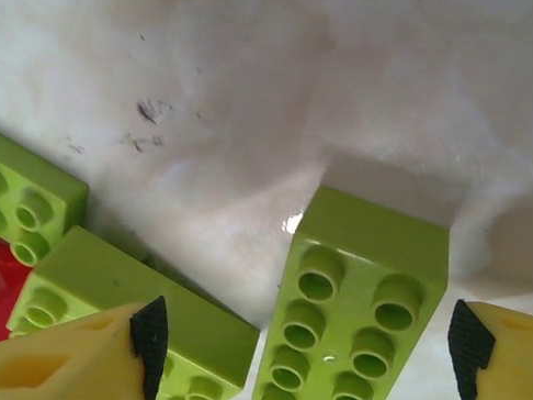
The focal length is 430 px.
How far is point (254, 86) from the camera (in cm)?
9.5
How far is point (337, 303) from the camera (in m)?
0.093
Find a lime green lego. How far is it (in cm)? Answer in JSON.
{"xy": [363, 286], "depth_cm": 8.8}
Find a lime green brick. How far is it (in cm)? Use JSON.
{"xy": [86, 278], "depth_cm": 11.3}
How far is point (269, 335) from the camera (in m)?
0.104
